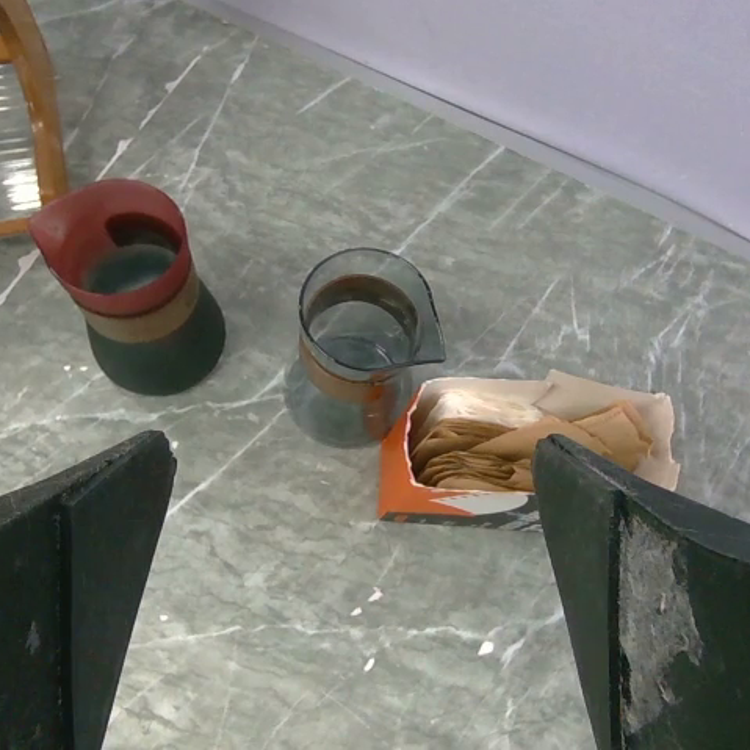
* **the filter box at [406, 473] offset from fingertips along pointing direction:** 2.8 inches.
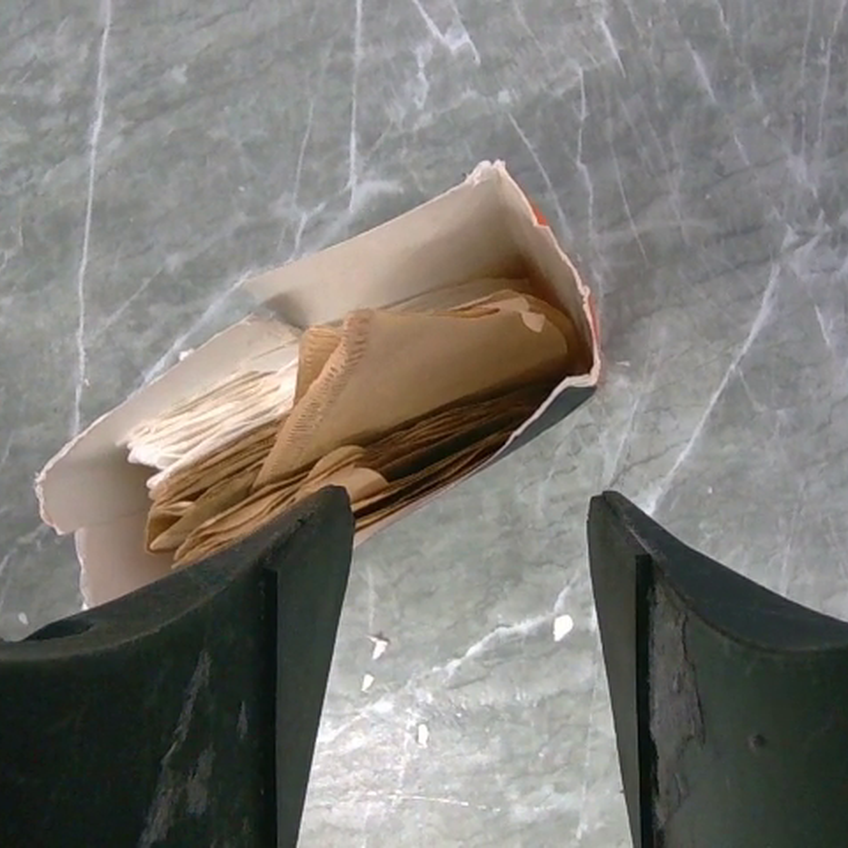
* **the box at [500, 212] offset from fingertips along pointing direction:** 2.2 inches.
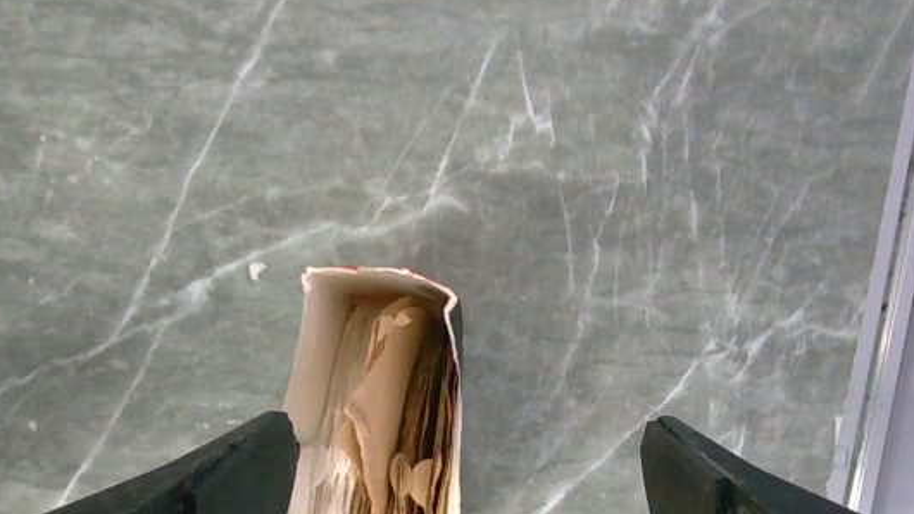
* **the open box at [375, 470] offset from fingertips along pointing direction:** 1.6 inches.
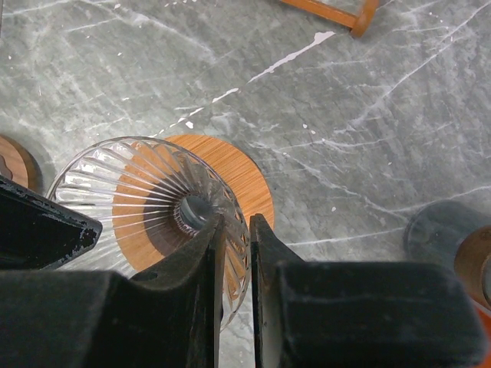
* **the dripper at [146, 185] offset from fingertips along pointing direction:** 1.1 inches.
